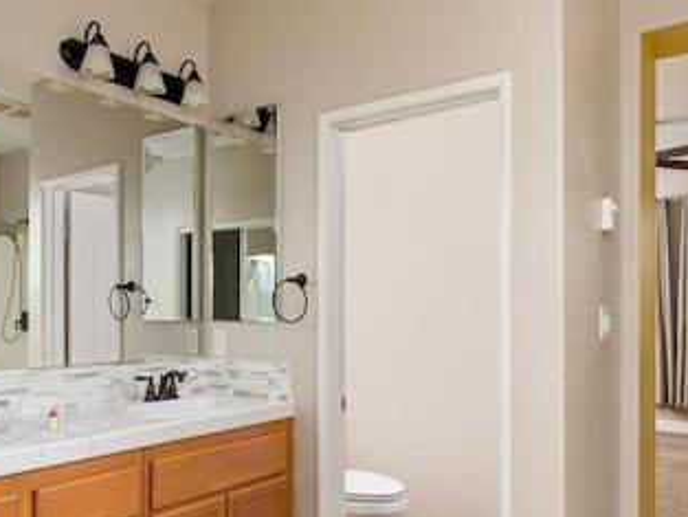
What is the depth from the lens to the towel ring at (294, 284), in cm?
271.1
